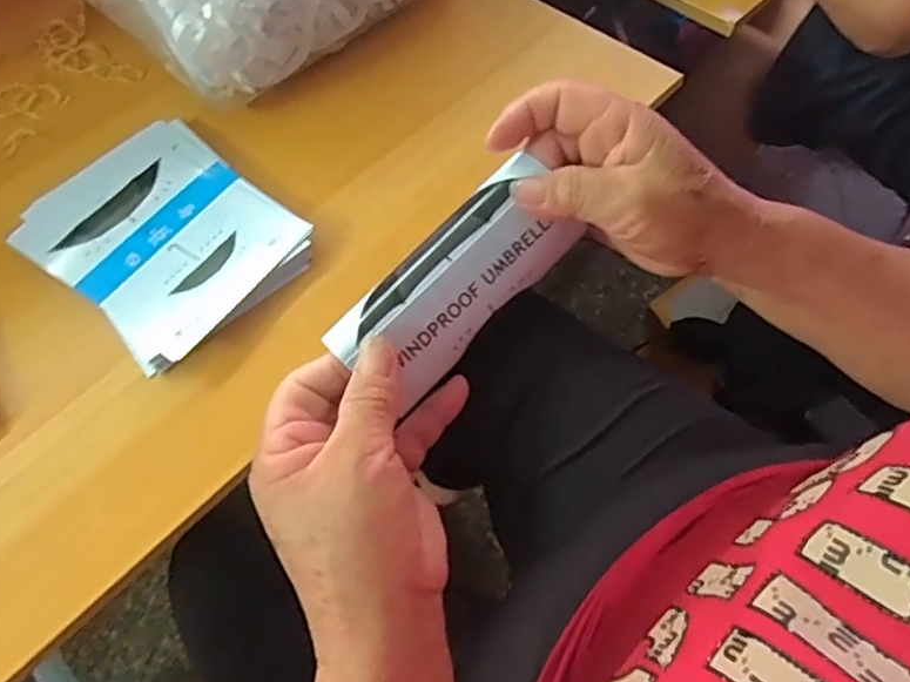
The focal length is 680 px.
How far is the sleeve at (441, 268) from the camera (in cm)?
29.5
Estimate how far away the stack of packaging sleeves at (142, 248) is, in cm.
47.3
